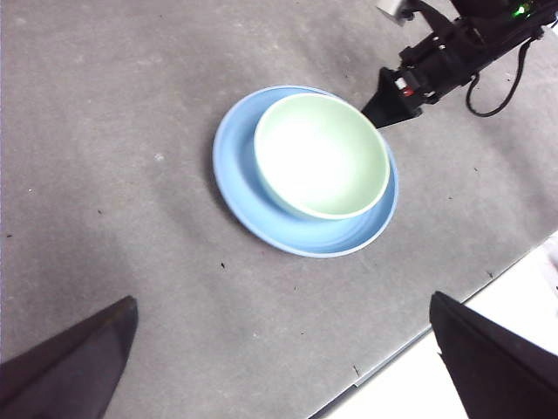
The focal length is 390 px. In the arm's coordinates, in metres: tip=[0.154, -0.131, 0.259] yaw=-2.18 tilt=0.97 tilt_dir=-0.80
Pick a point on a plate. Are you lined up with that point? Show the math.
Plate: pixel (240, 175)
Going straight down, the gripper lands at: (206, 410)
Gap right in the picture: about 0.007 m
Gap up in the picture: about 0.211 m
Picture right, in the arm's axes = (cos(yaw), sin(yaw)) = (cos(-2.18), sin(-2.18)) = (-0.572, -0.820)
Picture up, in the arm's axes = (-sin(yaw), cos(yaw)) = (0.820, -0.572)
Move = gap right * picture right + gap up * picture up = 0.007 * (-0.572, -0.820) + 0.211 * (0.820, -0.572) = (0.169, -0.126) m
Goal = tip + move = (0.154, -0.131) + (0.169, -0.126) = (0.323, -0.257) m
Distance to move = sqrt(0.169^2 + (-0.126)^2) = 0.211 m
Lined up (within 0.02 m)? 0.211 >= 0.02, so no
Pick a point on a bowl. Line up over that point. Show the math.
Bowl: pixel (323, 153)
Going straight down, the gripper lands at: (206, 410)
Gap right in the picture: about 0.098 m
Gap up in the picture: about 0.260 m
Picture right, in the arm's axes = (cos(yaw), sin(yaw)) = (cos(-2.18), sin(-2.18)) = (-0.572, -0.820)
Picture up, in the arm's axes = (-sin(yaw), cos(yaw)) = (0.820, -0.572)
Move = gap right * picture right + gap up * picture up = 0.098 * (-0.572, -0.820) + 0.260 * (0.820, -0.572) = (0.157, -0.229) m
Goal = tip + move = (0.154, -0.131) + (0.157, -0.229) = (0.311, -0.360) m
Distance to move = sqrt(0.157^2 + (-0.229)^2) = 0.278 m
Lined up already (within 0.02 m)? 0.278 >= 0.02, so no
